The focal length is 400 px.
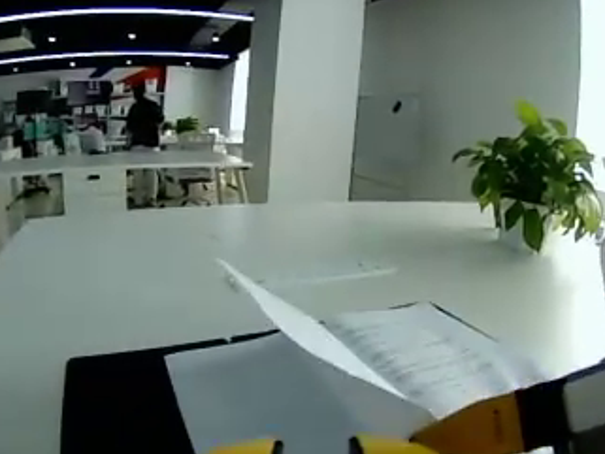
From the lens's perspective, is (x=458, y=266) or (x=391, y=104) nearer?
(x=458, y=266)

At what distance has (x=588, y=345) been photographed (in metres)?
0.43

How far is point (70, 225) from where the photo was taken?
873mm

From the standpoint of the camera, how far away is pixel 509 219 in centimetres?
84.6

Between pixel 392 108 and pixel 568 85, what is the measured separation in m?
1.67

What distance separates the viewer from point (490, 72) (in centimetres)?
265.6

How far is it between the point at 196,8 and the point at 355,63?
2.89 m

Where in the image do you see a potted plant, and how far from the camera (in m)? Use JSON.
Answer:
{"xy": [534, 181], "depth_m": 0.800}

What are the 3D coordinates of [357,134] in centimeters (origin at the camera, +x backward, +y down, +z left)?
(-389.7, -93.5, -54.3)

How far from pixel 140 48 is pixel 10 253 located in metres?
6.43

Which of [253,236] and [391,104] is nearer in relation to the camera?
[253,236]

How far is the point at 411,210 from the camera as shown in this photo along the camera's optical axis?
50.85 inches

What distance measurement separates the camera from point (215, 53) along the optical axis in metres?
5.93

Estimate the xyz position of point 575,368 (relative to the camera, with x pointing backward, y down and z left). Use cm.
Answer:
(-38.1, 16.8, -33.7)

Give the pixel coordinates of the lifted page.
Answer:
(330, 345)

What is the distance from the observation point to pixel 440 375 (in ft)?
1.19

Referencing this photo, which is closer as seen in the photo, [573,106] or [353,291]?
[353,291]

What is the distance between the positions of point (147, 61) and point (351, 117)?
14.988ft

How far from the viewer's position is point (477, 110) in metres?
2.79
